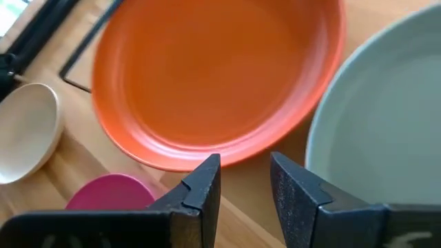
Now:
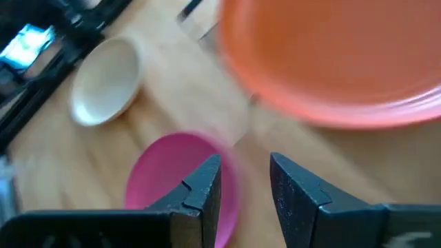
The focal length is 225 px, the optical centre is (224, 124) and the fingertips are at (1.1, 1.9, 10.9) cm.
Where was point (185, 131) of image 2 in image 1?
[114, 173]
